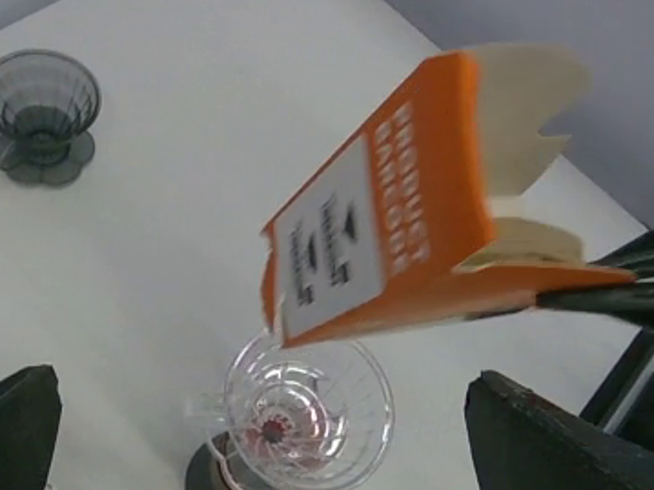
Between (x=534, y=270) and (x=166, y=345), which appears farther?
(x=166, y=345)

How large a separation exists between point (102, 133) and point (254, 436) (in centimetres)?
40.1

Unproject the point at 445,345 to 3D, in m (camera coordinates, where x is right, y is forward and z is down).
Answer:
(0.116, 0.716, 0.100)

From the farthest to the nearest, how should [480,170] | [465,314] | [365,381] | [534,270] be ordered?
[365,381] > [465,314] > [534,270] > [480,170]

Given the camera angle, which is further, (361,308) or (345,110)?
(345,110)

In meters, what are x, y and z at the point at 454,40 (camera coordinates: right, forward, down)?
(0.164, 0.975, -0.265)

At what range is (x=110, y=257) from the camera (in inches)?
25.59

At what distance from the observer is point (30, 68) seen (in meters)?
0.638

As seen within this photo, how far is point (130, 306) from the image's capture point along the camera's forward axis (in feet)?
2.074

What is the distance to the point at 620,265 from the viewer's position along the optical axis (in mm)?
234

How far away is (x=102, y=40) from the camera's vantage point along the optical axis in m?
0.772

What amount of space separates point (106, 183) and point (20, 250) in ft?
0.357

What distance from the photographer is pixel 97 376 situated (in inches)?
23.33

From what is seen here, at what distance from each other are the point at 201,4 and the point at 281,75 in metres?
0.131

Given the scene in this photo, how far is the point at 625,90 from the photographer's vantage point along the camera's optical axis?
87.0 cm

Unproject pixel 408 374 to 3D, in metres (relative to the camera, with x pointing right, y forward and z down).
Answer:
(0.077, 0.687, 0.125)

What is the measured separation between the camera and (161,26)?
0.807 m

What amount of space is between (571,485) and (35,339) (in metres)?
0.571

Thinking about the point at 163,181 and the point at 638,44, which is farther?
the point at 638,44

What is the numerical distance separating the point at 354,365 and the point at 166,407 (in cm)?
23.0

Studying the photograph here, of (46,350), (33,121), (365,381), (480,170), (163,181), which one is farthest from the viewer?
(163,181)

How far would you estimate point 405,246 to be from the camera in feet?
0.594

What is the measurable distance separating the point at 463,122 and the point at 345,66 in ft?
2.359
